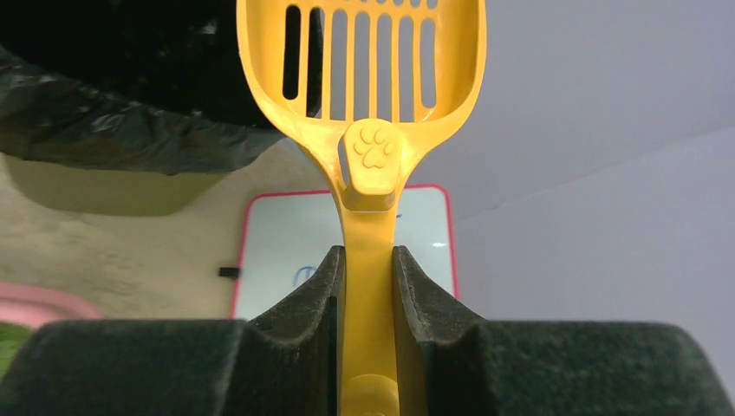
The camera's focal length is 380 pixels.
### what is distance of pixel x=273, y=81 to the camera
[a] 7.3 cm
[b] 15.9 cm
[b]

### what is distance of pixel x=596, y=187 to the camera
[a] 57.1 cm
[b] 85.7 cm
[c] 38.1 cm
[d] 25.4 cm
[a]

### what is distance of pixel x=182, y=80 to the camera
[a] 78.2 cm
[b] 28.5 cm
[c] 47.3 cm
[c]

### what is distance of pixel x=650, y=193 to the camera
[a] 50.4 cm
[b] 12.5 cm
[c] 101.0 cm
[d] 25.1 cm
[a]

